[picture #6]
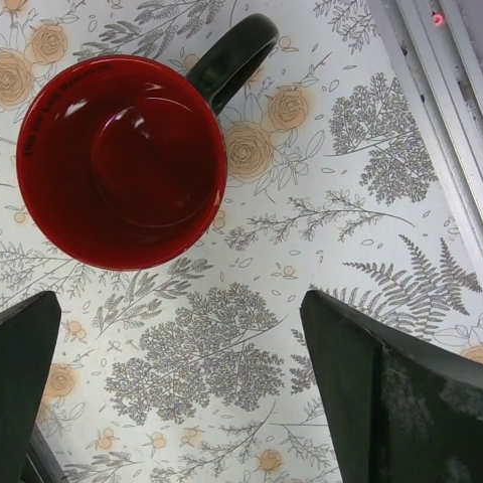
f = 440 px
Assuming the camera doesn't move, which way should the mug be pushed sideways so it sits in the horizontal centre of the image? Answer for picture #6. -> Right.
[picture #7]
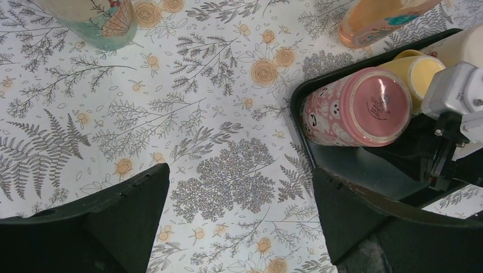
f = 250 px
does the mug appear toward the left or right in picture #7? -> Right.
